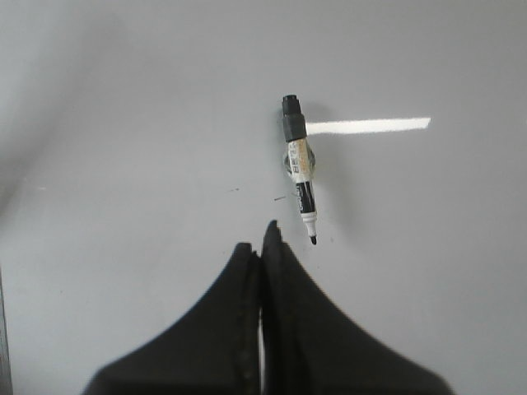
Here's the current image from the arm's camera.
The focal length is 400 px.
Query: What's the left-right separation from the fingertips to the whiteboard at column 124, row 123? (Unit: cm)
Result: From here, 12.6 centimeters left.
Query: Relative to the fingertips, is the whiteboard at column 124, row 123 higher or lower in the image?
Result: The whiteboard at column 124, row 123 is higher in the image.
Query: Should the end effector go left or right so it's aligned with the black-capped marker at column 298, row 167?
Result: For the black-capped marker at column 298, row 167, it's right.
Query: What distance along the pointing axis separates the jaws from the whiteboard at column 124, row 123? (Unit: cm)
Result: Still 27.9 centimeters.
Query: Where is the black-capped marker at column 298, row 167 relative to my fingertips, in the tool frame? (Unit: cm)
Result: Move the gripper 3.4 centimeters right, 4.4 centimeters down and 24.5 centimeters forward.
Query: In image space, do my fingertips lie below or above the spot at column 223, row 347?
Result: In the photo, the fingertips are above the spot at column 223, row 347.
